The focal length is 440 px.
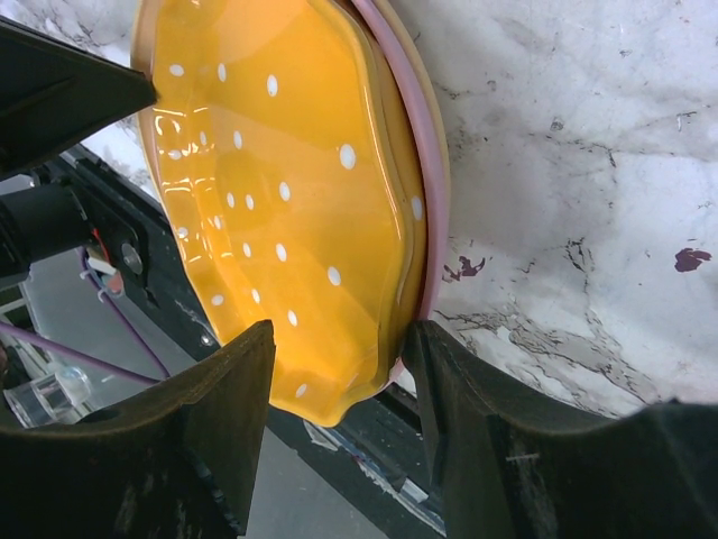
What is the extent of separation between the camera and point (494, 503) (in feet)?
0.216

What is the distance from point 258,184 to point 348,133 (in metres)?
0.071

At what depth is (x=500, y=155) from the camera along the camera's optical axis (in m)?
0.163

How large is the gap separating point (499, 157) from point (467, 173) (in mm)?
15

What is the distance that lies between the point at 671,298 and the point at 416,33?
131 millimetres

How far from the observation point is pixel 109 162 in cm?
35.8

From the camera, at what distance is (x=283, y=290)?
0.208 metres

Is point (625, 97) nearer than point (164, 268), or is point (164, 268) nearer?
point (625, 97)

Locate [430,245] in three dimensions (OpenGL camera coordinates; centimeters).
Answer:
(2.2, 0.9, -14.4)

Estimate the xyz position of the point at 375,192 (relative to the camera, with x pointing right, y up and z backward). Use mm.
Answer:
(4, 26, -141)

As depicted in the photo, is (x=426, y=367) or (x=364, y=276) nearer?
(x=426, y=367)

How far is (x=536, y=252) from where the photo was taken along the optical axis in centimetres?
17.1

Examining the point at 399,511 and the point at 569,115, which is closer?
the point at 569,115

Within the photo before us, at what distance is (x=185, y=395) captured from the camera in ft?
0.281

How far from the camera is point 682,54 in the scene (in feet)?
0.396

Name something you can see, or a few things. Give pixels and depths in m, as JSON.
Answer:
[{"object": "pink-rimmed plate", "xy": [430, 180], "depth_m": 0.136}]

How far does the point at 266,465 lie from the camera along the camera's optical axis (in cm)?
41.5

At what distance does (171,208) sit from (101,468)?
0.713 ft
